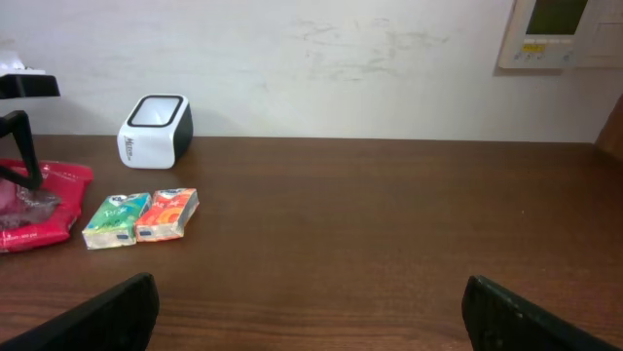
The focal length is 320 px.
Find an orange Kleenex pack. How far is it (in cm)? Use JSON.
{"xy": [159, 225], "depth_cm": 34.9}
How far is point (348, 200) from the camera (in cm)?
44.3
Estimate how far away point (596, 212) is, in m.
0.43
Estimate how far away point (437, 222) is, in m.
0.40
